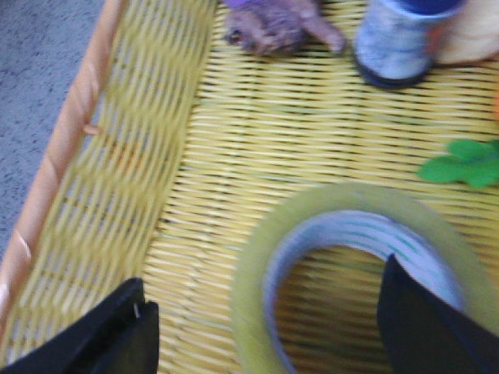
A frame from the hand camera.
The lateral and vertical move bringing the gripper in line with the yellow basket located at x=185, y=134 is 5.2 cm to the left and 1.0 cm up.
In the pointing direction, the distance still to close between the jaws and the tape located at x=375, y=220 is 8.1 cm.
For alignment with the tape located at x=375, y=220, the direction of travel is right.
